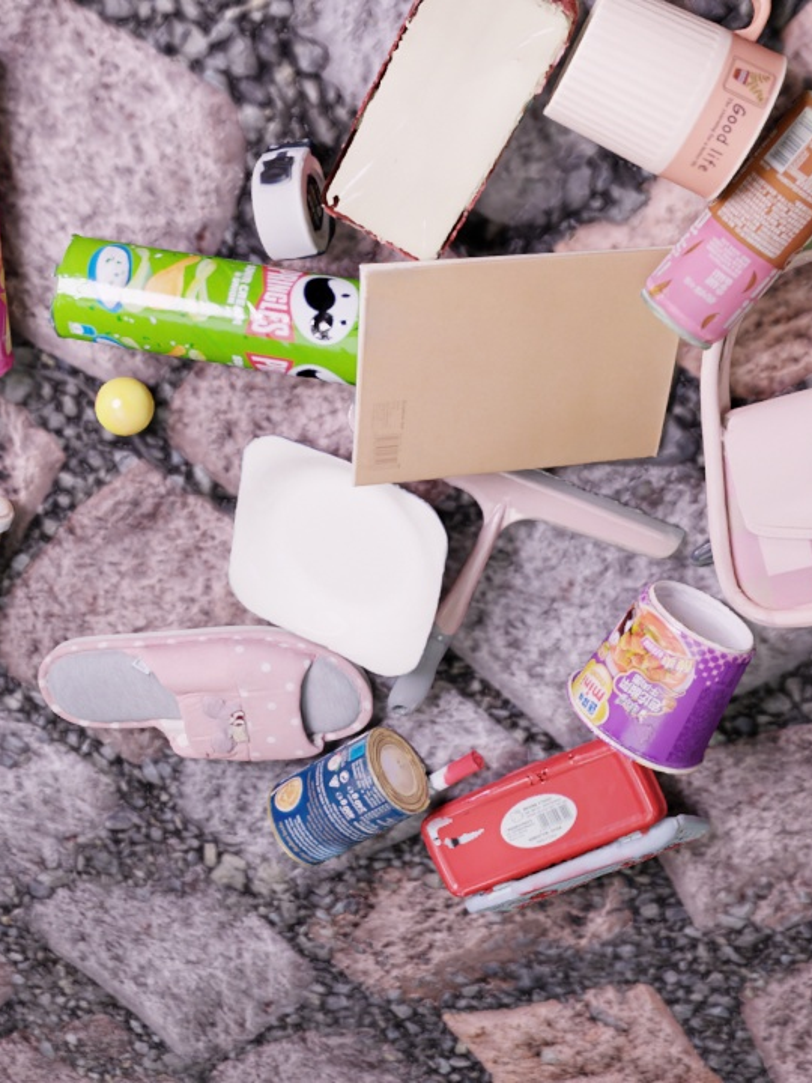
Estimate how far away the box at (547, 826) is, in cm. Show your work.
Opposite edges: (437, 870), (658, 784)
Real size across the view ≈ 18.9 cm
Size in the image = √((658 − 437)² + (870 − 784)²) = 237 px
Focal length ≈ 1380 px
Distance from the camera = focal length × real size / size in the image = 1380 × 18.9 / 237 = 110.1 cm
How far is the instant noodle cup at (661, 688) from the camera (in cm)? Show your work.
Opposite edges: (704, 592), (623, 754)
Real size across the view ≈ 12.6 cm
Size in the image = √((704 − 623)² + (754 − 592)²) = 181 px
Distance from the camera = focal length × real size / size in the image = 1380 × 12.6 / 181 = 96.1 cm
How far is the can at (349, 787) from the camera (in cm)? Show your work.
Opposite edges: (275, 835), (420, 757)
Real size across the view ≈ 13.1 cm
Size in the image = √((420 − 275)² + (835 − 757)²) = 165 px
Distance from the camera = focal length × real size / size in the image = 1380 × 13.1 / 165 = 109.6 cm
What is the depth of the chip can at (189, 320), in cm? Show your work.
Opposite edges: (56, 284), (358, 334)
Real size across the view ≈ 19.7 cm
Size in the image = √((358 − 56)² + (334 − 284)²) = 306 px
Distance from the camera = focal length × real size / size in the image = 1380 × 19.7 / 306 = 88.8 cm
